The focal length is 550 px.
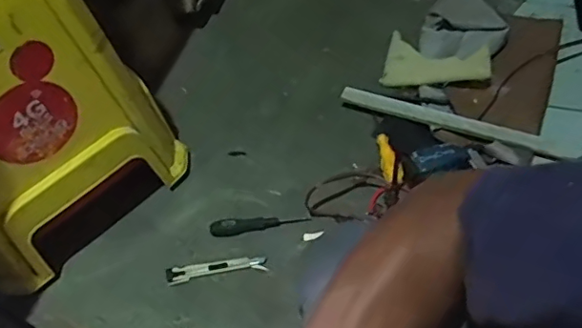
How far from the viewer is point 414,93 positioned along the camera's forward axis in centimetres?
106.7

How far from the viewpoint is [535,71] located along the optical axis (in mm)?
1061

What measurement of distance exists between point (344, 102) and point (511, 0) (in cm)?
60.8

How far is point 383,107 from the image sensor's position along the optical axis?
100.4 centimetres

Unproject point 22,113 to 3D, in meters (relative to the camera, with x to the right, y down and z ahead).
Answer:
(-0.337, -0.063, 0.686)

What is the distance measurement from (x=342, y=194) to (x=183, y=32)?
50.7cm

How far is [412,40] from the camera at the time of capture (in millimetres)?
1120

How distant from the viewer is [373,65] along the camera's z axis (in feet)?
3.503

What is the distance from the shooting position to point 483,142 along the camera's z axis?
961mm

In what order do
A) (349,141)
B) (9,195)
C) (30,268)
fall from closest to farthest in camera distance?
1. (9,195)
2. (30,268)
3. (349,141)

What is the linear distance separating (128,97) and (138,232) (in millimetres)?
215

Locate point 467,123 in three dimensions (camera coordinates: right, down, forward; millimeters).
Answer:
(308, -71, 956)

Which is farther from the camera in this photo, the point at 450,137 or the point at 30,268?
the point at 450,137

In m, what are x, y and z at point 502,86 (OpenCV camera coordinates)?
(0.395, -0.146, 1.022)

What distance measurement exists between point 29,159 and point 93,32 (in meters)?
0.188

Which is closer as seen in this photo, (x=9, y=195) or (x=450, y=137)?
(x=9, y=195)

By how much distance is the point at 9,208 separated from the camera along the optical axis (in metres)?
0.743

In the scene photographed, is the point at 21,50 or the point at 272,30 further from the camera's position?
the point at 272,30

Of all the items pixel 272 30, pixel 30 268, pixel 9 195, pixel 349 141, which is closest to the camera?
pixel 9 195

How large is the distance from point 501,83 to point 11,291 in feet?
2.971

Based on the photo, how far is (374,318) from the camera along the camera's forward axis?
1.093 ft

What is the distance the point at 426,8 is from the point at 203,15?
489mm

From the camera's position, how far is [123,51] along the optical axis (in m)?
1.052
